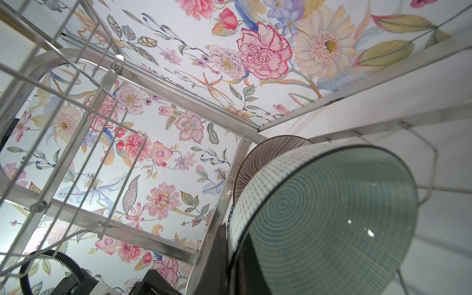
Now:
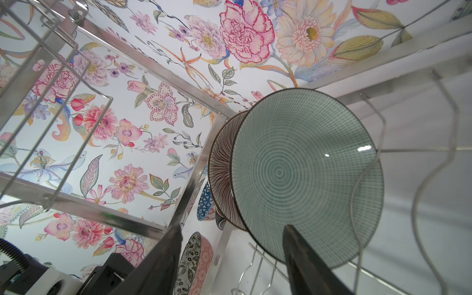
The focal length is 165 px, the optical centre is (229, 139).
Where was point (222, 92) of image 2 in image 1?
[244, 108]
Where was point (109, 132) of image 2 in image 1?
[145, 154]
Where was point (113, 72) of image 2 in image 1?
[147, 101]
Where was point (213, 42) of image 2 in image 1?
[233, 65]
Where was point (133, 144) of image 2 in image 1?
[165, 164]
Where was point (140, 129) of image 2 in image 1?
[171, 149]
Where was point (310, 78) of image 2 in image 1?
[334, 88]
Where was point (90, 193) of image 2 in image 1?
[131, 210]
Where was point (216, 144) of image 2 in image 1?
[240, 171]
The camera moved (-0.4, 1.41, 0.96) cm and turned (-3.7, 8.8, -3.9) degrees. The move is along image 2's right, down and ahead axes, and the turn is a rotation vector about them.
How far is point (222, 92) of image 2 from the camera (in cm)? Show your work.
Match in image 1: (244, 108)
Lens distortion: small
Corrected for the turn = (244, 108) rotated by (3.7, -8.8, 3.9) degrees = (221, 97)
Parallax in y = 97 - 92 = 5 px, too small to triangulate
Depth ≈ 67.7 cm
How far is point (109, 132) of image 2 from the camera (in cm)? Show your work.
Match in image 1: (145, 154)
Lens distortion: small
Corrected for the turn = (145, 154) rotated by (3.7, -8.8, 3.9) degrees = (110, 137)
Parallax in y = 137 - 132 = 5 px, too small to triangulate
Depth ≈ 67.7 cm
